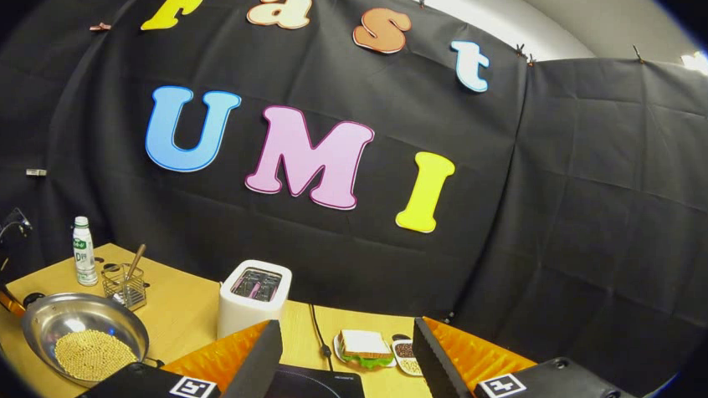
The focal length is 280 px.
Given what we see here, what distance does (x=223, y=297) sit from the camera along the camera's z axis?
1.406ft

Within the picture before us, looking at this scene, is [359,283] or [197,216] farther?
[359,283]

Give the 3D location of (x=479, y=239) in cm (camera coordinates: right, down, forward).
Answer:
(52.4, 18.9, 103.1)

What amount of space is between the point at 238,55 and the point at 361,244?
89.0 cm

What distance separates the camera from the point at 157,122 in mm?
698

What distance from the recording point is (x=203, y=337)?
461mm

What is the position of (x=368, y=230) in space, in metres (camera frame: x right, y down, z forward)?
(0.051, 0.123, 0.928)

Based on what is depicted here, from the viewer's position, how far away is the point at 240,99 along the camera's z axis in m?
0.801

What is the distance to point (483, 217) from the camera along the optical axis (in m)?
1.025

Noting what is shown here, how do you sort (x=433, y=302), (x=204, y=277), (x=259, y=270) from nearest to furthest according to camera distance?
(x=259, y=270), (x=204, y=277), (x=433, y=302)

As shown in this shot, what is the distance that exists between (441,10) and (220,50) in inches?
40.68

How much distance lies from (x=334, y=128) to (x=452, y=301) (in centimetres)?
92.0

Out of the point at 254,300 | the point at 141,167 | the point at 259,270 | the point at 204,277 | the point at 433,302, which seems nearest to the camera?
the point at 254,300

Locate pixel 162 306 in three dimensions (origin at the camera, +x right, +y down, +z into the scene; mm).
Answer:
(-486, 309, 511)

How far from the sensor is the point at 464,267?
1.027 meters

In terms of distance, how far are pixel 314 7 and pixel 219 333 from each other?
4.043 feet

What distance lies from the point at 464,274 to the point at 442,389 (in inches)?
42.36

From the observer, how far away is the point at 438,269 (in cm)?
99.8

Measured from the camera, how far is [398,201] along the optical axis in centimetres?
94.1

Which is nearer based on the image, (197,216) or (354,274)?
(197,216)

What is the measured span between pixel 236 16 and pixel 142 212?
2.910 ft

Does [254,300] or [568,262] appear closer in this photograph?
[254,300]

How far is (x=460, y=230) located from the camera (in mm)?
1003
